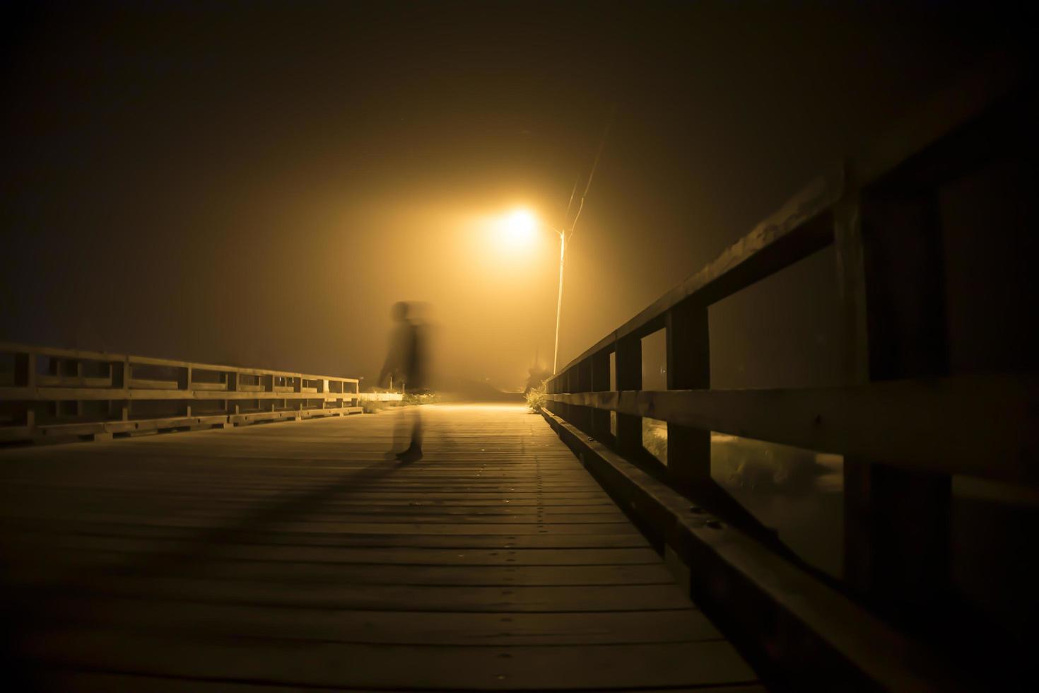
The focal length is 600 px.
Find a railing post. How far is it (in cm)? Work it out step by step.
Position in the image: (884, 353)
Edges: (888, 194), (900, 612)
Size in pixels = √((900 − 888)² + (612 − 194)²) = 418 px
Real size ≈ 101.1 cm
Depth = focal length × real size / size in pixels = 600 × 101.1 / 418 = 145.1 cm
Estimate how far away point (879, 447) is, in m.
1.304
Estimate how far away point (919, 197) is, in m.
1.424
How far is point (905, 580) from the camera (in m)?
1.459
